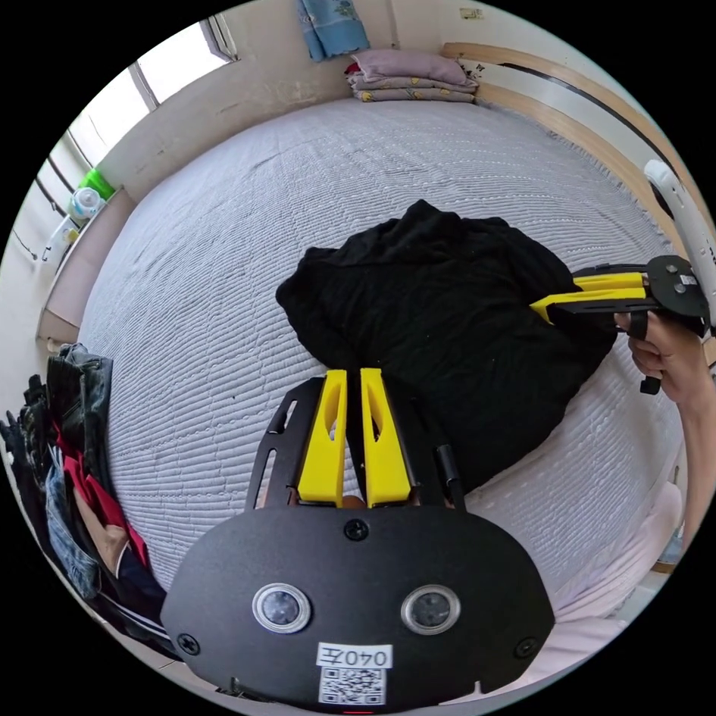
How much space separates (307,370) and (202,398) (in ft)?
0.49

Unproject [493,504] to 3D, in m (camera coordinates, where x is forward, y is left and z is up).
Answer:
(0.141, -0.122, -0.133)

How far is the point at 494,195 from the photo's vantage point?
277mm

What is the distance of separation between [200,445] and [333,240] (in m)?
0.32

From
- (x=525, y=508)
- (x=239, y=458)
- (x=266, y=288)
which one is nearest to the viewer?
(x=525, y=508)

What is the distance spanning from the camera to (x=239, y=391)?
22.3 cm

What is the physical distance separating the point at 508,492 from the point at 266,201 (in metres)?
0.60

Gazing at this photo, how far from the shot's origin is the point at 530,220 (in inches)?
9.79

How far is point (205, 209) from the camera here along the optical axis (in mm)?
414

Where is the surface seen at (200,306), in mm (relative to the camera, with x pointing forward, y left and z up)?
(284, 254, 83)

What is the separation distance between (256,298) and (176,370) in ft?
0.55

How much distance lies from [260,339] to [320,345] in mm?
93

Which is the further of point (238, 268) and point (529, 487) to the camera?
point (238, 268)

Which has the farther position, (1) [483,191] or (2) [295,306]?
(1) [483,191]

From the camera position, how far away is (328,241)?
27.6cm

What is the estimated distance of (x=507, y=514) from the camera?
5.30 inches

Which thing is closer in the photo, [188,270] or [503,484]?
[503,484]

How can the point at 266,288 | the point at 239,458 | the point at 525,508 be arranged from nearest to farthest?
the point at 525,508 < the point at 239,458 < the point at 266,288

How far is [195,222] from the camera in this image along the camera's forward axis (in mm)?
399

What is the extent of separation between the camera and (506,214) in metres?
0.26

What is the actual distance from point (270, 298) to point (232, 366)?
0.10m

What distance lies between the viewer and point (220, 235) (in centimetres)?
34.5

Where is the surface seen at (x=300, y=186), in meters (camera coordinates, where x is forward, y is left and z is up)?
(0.353, 0.123, 0.360)
